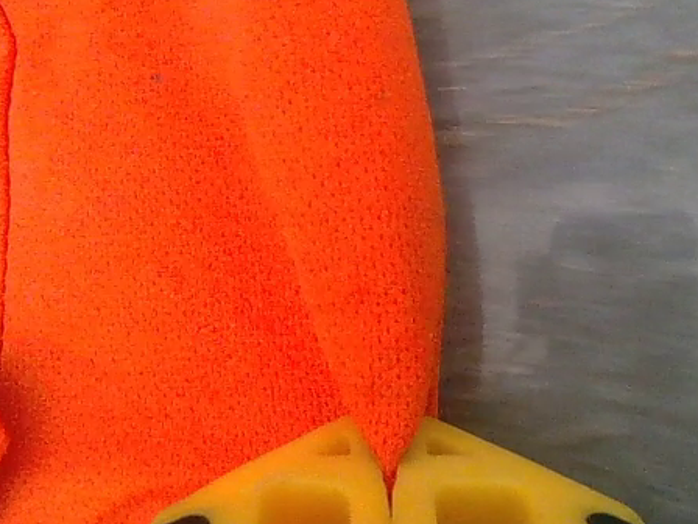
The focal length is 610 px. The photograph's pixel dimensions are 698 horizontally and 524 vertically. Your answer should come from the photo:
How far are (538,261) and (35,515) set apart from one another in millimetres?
105

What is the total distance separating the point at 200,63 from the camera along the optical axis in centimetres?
11.2

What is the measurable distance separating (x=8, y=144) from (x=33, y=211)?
0.65 inches

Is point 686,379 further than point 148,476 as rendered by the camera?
No

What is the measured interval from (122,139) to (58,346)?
4.1cm

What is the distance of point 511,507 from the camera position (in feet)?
0.235

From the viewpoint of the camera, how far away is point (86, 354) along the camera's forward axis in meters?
0.118

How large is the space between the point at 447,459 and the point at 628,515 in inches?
0.86

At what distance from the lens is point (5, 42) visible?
0.422ft

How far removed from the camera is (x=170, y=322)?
0.112 metres

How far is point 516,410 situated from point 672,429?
2.2 cm

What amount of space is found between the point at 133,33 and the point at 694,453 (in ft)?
0.391

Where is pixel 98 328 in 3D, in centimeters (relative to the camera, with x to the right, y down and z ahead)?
(-4.6, 1.2, 11.7)

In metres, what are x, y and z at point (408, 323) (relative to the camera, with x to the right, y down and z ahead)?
(0.008, 0.008, 0.086)

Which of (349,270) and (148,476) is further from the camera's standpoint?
(148,476)

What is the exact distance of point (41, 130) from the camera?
0.124 meters

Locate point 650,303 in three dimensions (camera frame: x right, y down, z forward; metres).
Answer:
(0.044, 0.006, 0.087)

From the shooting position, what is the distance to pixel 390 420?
8.3 centimetres

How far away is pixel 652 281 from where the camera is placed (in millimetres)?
87

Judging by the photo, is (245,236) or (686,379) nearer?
(686,379)

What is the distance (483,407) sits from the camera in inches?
3.78
